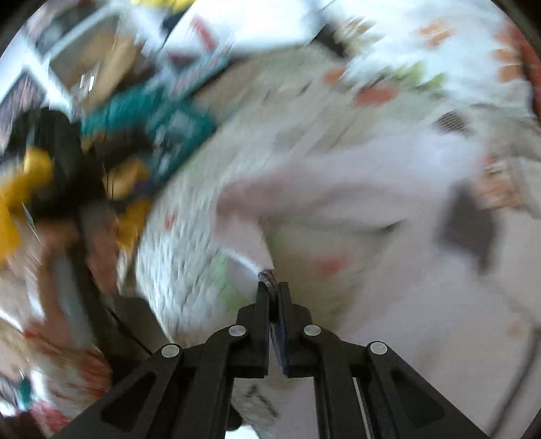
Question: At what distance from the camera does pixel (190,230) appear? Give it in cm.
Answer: 29.0 cm

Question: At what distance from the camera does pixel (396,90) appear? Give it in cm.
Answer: 29.3 cm

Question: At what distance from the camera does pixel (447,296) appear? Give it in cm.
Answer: 12.8 cm

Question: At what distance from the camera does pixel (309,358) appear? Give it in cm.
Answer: 6.7 cm

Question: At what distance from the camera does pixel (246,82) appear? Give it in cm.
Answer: 49.6 cm

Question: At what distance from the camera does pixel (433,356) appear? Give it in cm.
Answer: 10.7 cm

